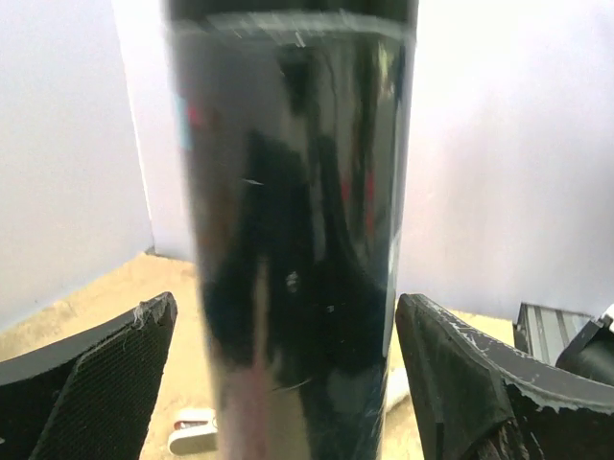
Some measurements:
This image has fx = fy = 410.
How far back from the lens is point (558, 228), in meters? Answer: about 0.579 meters
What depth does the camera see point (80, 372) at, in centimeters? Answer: about 8.7 centimeters
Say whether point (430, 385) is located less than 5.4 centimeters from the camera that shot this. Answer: no
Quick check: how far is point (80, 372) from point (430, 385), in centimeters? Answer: about 9.1 centimeters
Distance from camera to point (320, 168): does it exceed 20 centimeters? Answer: no
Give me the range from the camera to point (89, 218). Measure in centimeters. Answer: about 74.6 centimeters
